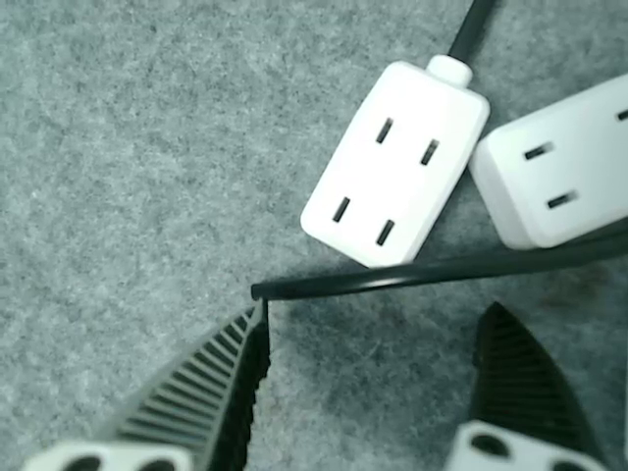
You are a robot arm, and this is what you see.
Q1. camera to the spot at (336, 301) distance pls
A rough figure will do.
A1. 5 in

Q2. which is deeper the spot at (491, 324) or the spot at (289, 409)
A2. the spot at (289, 409)

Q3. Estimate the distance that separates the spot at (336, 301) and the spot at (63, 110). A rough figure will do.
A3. 4 in

